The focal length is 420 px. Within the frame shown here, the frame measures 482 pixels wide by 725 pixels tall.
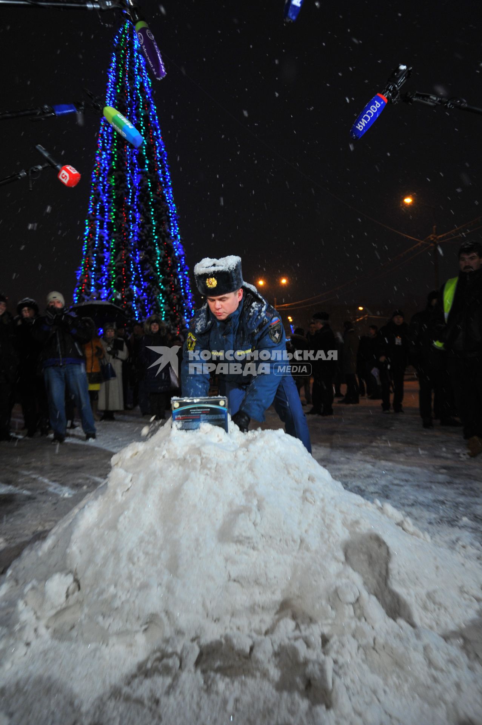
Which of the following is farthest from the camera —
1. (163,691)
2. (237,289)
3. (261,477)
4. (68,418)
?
(68,418)

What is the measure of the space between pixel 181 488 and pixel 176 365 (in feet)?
23.4

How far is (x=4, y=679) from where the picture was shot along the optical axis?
4.82ft

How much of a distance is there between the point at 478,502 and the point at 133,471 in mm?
2737

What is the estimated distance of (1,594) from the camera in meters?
1.86

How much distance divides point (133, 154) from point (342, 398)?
43.7 ft

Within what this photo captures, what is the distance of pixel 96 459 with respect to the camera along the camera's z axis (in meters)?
5.23

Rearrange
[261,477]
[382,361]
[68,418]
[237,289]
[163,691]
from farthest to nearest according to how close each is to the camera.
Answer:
[382,361], [68,418], [237,289], [261,477], [163,691]

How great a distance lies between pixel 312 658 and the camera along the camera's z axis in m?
1.49

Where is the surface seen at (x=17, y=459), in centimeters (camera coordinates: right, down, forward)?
(-284, 123, 535)

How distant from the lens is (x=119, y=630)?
1.61 meters

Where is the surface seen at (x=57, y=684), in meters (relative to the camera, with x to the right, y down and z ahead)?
(-0.63, 1.11, 1.45)

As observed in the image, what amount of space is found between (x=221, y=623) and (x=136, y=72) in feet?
68.9

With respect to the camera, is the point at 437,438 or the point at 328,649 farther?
the point at 437,438

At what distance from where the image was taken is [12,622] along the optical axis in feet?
5.49

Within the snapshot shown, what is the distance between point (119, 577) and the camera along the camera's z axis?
175 cm

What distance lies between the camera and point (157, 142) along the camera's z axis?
18.2 m

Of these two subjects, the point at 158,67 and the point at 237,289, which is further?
the point at 158,67

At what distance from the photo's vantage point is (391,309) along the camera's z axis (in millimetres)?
57281

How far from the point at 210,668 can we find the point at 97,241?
17.4 m

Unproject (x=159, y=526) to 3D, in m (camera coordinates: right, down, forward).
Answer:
(-0.37, 0.74, 1.88)

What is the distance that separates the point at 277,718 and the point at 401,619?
1.89 ft

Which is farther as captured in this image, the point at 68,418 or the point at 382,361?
the point at 382,361
